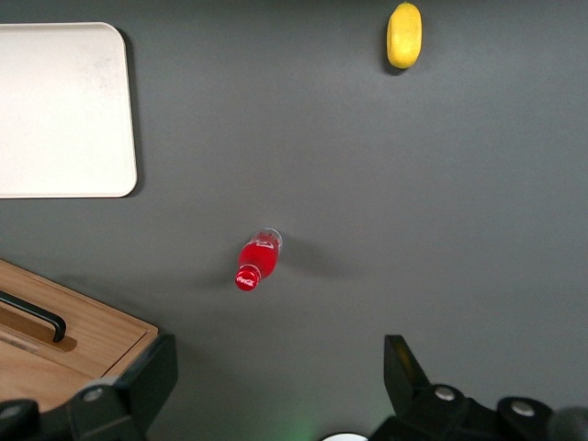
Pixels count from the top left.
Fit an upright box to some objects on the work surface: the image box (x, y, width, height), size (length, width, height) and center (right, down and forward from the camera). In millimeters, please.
- red Coca-Cola bottle: [235, 228, 47, 63]; [50, 44, 184]; [-46, 46, 521] mm

